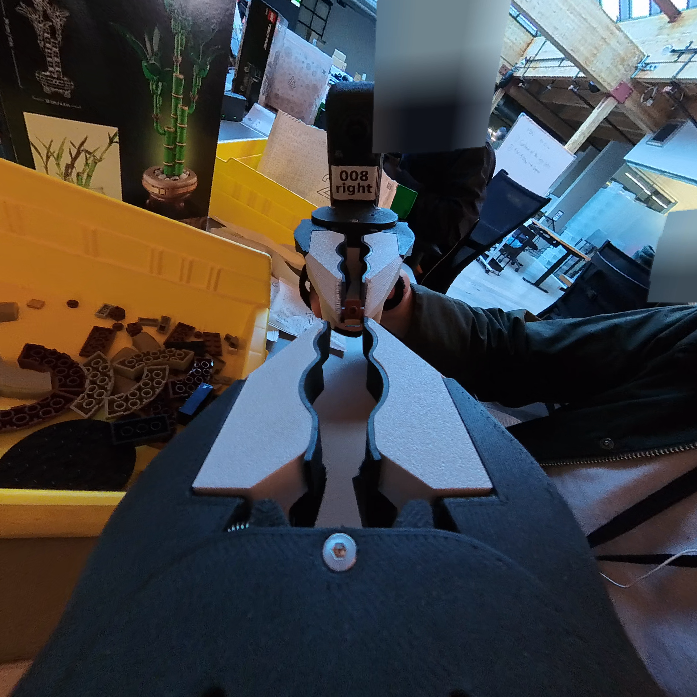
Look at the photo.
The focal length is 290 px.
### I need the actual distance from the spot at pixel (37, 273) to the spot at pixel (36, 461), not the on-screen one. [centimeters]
16.7 cm

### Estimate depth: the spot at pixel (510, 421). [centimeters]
47.0 cm

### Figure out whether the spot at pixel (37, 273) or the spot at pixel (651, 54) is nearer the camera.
the spot at pixel (37, 273)

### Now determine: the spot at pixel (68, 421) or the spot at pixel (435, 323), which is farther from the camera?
the spot at pixel (435, 323)

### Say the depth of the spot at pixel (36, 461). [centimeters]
16.9 cm

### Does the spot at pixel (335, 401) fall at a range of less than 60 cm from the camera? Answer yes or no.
yes

